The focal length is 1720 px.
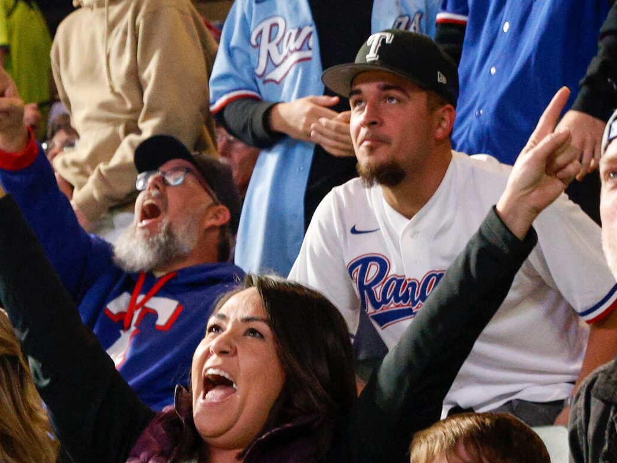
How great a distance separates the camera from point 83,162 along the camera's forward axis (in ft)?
18.1

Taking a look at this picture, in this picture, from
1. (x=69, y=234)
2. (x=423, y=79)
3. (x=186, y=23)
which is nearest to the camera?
(x=423, y=79)

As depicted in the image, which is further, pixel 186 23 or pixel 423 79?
pixel 186 23

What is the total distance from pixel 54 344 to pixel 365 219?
3.07ft

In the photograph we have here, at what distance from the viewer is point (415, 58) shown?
12.4 feet

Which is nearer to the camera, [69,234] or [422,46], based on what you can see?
[422,46]

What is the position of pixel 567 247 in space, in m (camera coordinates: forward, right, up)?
(3.61, 0.54, -0.03)

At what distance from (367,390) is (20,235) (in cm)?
80

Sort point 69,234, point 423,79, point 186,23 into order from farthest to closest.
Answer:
point 186,23, point 69,234, point 423,79

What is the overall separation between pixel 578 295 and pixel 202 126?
2.17 m

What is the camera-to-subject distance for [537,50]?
428 centimetres

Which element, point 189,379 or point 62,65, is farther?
point 62,65

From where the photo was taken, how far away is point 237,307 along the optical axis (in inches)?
123

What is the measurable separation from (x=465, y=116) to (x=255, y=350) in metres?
1.51

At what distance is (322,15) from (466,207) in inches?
47.5

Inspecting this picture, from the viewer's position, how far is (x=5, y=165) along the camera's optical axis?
171 inches

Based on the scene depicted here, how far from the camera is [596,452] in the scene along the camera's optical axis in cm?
261

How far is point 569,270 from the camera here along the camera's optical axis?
360 centimetres

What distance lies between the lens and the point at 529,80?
428 centimetres

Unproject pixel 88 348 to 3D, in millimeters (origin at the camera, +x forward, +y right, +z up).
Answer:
(3226, -415, -220)

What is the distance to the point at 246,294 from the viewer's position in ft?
10.3

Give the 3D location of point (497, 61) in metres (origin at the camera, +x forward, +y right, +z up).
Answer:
(4.36, 0.47, 0.43)

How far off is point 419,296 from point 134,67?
6.57 feet
